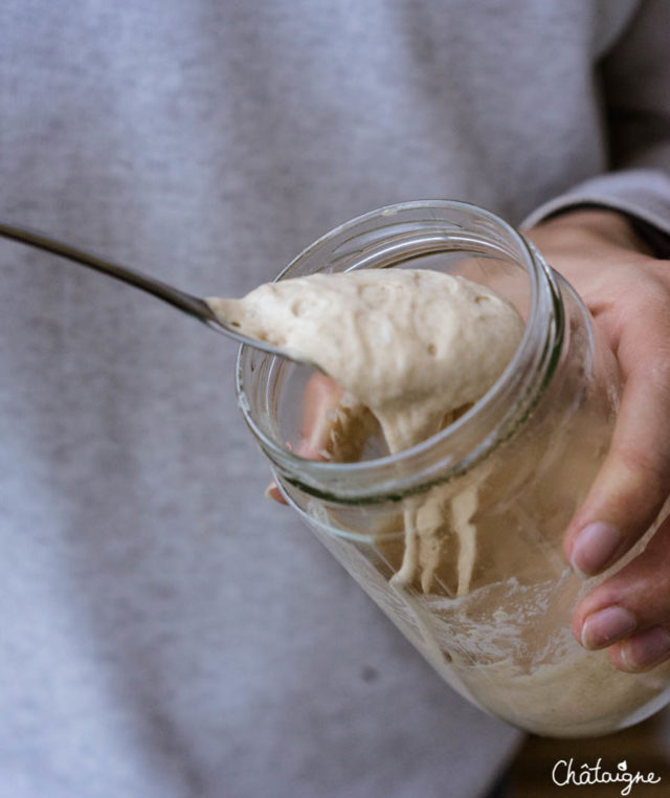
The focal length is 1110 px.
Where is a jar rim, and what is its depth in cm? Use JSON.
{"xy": [490, 398], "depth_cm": 26.3}
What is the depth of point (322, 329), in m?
0.27
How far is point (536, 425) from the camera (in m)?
0.28
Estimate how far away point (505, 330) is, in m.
0.28
